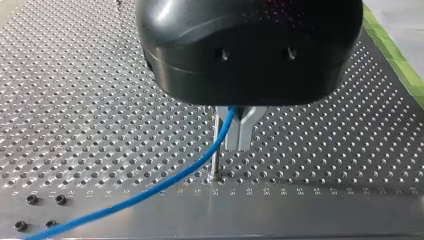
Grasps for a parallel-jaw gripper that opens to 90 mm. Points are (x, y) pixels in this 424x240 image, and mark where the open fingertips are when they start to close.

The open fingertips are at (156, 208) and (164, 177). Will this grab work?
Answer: Yes

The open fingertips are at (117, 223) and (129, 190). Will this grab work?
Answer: No

